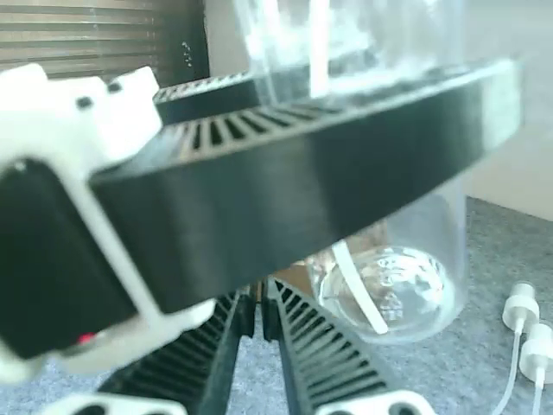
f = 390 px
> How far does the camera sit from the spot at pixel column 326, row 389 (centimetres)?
7.9 cm.
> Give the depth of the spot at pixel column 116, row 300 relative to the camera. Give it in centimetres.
6.2 cm.
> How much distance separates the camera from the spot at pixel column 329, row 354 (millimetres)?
89 mm.
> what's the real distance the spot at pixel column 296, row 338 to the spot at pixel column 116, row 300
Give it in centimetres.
4.7 cm.
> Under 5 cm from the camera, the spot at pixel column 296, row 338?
No.
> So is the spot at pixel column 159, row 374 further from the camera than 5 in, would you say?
No.
